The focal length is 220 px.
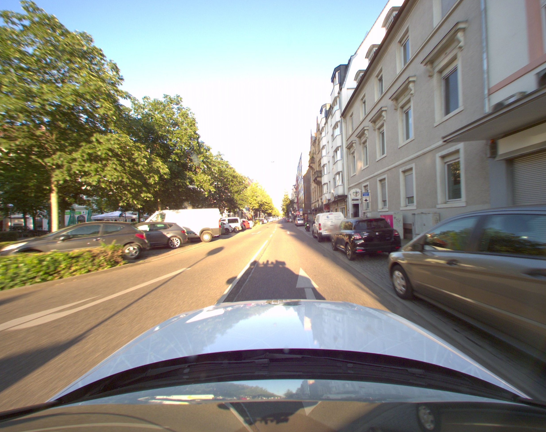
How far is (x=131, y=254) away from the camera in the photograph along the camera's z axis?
8.21 meters

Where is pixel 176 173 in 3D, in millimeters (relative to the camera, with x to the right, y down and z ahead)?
(-6860, -3008, 15731)

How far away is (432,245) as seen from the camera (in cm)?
320

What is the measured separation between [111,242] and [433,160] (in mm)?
13500

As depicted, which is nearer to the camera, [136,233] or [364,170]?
[136,233]

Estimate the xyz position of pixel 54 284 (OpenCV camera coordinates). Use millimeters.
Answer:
(-5237, 1622, 5366)

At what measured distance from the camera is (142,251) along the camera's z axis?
8.66m

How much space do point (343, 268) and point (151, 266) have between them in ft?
20.6

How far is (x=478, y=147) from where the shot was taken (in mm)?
7097

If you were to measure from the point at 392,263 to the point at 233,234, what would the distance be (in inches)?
749

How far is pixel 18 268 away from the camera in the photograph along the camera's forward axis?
5.23 metres

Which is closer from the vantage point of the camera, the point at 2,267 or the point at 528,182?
the point at 2,267

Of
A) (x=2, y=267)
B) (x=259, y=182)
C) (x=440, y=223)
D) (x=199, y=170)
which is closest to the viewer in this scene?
(x=440, y=223)

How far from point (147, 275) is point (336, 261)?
5986 millimetres

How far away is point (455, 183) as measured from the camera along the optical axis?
9.18 metres

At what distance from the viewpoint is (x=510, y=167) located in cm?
620

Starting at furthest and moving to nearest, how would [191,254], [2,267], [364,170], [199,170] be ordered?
[199,170] > [364,170] > [191,254] > [2,267]

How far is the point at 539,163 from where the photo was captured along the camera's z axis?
546 cm

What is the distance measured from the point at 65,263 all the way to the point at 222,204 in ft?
83.6

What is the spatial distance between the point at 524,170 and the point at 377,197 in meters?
9.18

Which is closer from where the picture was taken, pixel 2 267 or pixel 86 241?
pixel 2 267

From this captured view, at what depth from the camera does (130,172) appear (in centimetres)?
983

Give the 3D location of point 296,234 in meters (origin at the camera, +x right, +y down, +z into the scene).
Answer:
(2.23, 1.76, 20.45)
